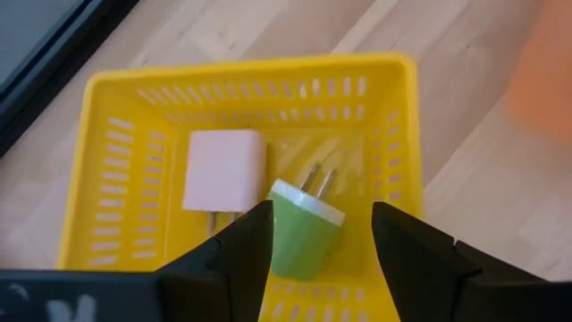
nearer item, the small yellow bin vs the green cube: green cube
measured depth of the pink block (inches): 6
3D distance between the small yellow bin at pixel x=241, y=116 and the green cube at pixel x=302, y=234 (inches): 3
